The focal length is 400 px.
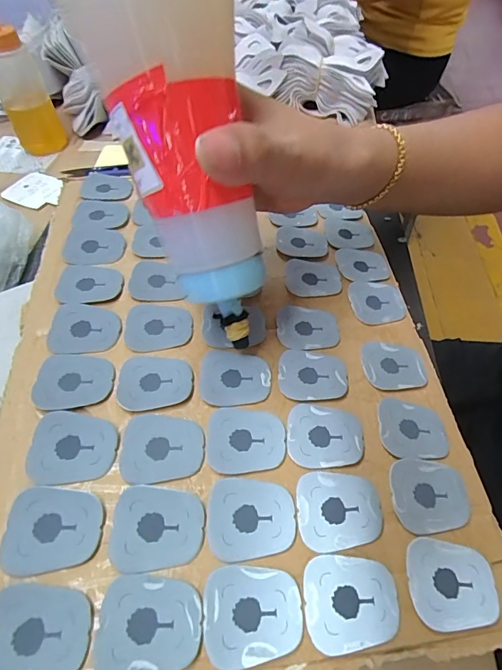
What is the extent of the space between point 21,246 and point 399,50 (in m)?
1.010

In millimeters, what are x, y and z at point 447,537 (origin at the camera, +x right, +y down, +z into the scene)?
(90, 94, 182)

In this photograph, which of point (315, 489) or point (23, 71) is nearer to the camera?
point (315, 489)

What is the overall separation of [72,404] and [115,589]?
8.9cm

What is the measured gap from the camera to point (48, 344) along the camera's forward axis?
0.754 feet

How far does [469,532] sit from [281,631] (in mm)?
99

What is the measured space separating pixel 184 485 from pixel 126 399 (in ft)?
0.179

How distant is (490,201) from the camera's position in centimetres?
33.0

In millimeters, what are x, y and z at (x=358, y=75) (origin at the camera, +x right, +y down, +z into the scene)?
(124, -298, 473)

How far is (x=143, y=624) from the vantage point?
0.153 metres

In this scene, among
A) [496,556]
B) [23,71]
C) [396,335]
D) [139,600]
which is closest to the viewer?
[139,600]

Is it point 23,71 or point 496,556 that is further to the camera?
point 23,71

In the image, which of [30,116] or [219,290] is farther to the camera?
[30,116]

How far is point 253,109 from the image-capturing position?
7.71 inches

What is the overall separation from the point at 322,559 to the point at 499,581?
0.271 ft

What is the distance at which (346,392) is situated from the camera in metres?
0.224

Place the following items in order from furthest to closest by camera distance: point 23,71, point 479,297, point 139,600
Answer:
point 479,297, point 23,71, point 139,600

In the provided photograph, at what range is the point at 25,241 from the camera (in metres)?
0.327

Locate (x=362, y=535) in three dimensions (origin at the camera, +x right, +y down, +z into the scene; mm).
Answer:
(50, 91, 179)

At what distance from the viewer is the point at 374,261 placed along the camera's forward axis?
0.984 feet

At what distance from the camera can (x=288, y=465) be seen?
0.195 meters

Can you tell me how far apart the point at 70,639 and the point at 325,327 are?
0.196 meters

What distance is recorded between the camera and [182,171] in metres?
0.168
